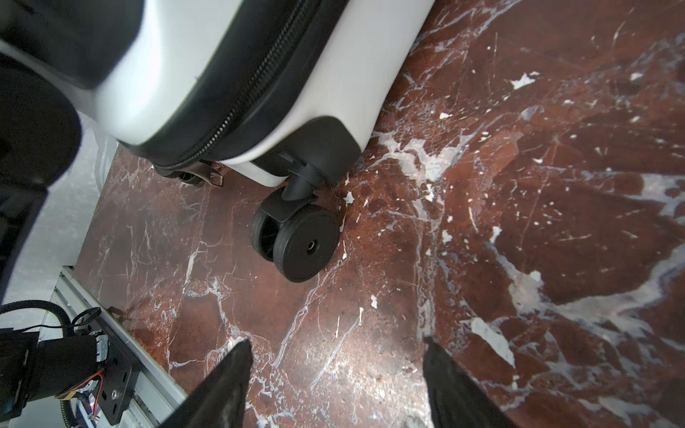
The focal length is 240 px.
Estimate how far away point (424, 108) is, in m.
0.195
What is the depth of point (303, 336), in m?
0.204
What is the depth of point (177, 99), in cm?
9.4
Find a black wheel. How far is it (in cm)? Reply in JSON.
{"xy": [305, 243], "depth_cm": 17.3}
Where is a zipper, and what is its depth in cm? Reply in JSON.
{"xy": [291, 33], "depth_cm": 10.2}
